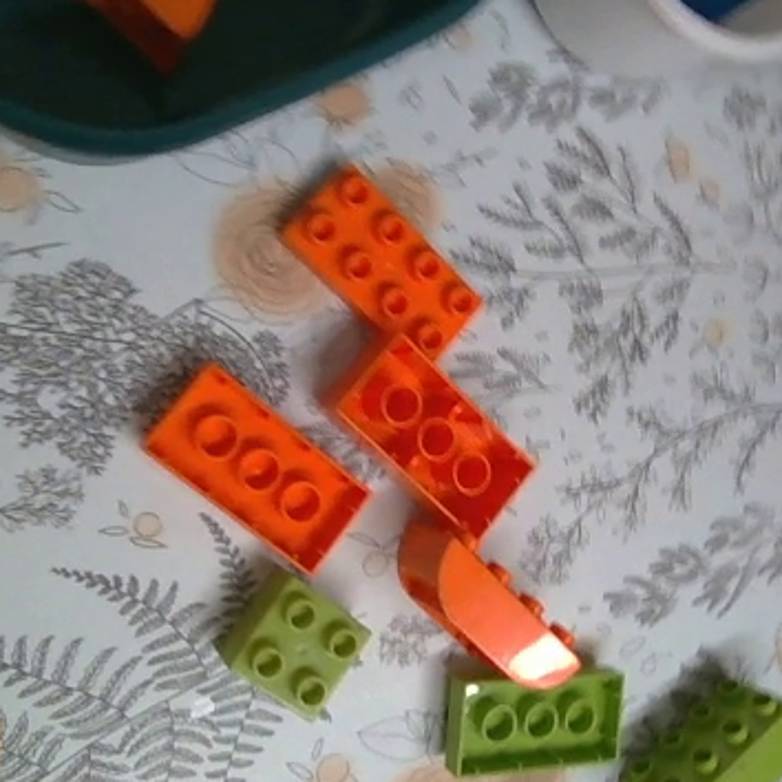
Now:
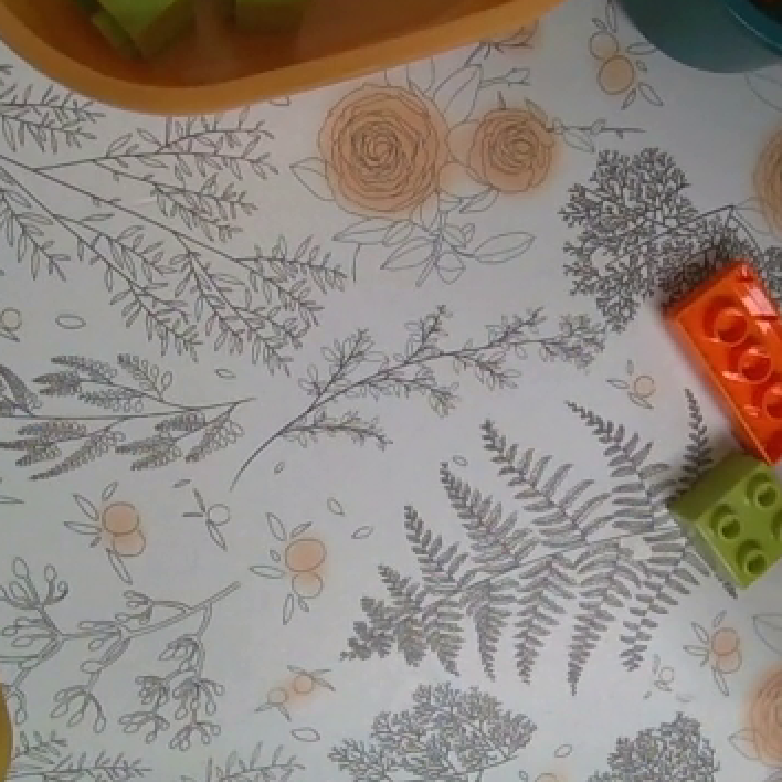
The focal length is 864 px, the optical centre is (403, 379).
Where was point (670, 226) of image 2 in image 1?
[128, 340]
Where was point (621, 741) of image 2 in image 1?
out of view
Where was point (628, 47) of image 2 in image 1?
[16, 155]
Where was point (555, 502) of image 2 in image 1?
[73, 686]
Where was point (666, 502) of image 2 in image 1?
[213, 644]
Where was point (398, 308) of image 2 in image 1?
out of view
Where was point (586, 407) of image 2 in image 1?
[81, 568]
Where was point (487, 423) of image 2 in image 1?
out of view
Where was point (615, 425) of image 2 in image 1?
[123, 578]
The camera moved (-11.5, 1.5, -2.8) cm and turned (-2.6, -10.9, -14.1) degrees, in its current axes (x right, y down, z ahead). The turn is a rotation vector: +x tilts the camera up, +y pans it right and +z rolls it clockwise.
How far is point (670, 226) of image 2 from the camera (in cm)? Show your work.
Match in image 1: (128, 340)
Lens distortion: small
With the camera's turn undone = (128, 340) rotated by (2.6, 10.9, 14.1) degrees = (320, 259)
Disparity in x = 320 − 670 = -350 px
Pixels from centre = 320 − 403 = -83 px
Depth = (focal length × move right − pixels from centre × move ahead) / disparity = (864 × (-11.5) − (-83) × (-2.8)) / (-350) = (-9936 − 232.4) / (-350) = -10168.4 / (-350) = 29.1 cm
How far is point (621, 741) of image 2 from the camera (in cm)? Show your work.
Match in image 1: out of view, so can't triangulate
Depth ≈ 30.5 cm
